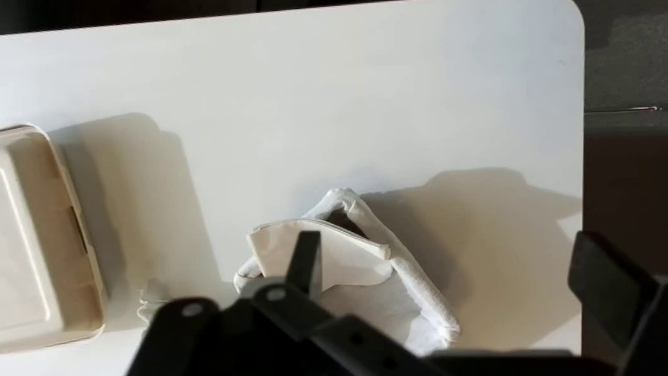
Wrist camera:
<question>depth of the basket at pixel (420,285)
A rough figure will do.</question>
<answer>42 centimeters</answer>
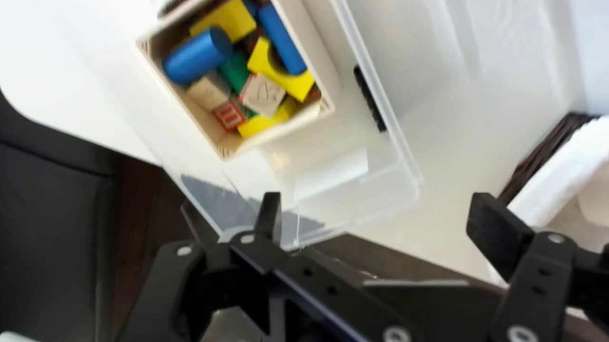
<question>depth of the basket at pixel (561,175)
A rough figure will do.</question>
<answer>32 centimeters</answer>
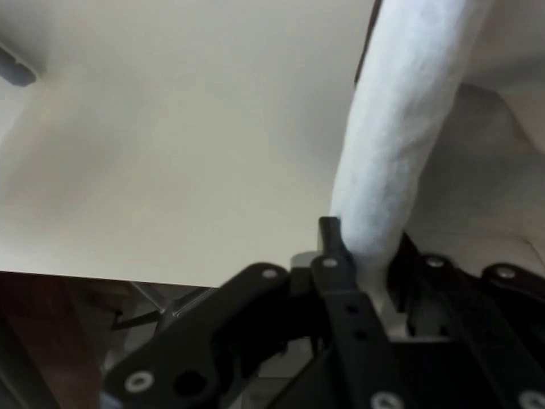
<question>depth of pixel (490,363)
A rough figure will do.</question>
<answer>8 centimeters</answer>
